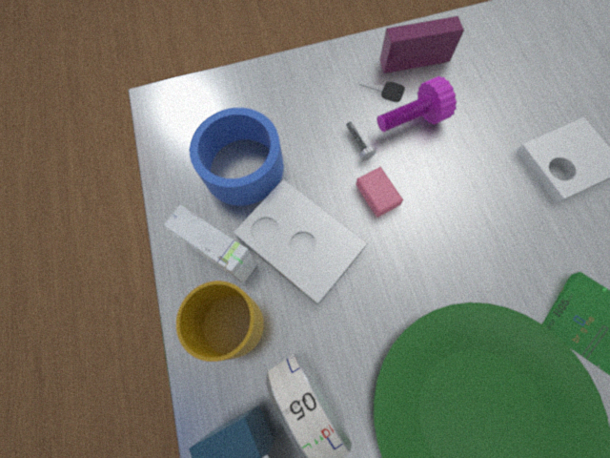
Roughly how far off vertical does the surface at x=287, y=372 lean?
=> 38°
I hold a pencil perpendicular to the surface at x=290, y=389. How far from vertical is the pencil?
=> 31°
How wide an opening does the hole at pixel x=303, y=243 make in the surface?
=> 2.7 cm
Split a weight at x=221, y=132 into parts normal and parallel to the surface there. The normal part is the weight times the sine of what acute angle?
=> 0°
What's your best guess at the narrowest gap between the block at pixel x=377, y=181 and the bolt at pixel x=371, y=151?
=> 2.0 cm
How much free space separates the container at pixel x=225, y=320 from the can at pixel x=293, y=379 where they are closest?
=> 2.6 cm
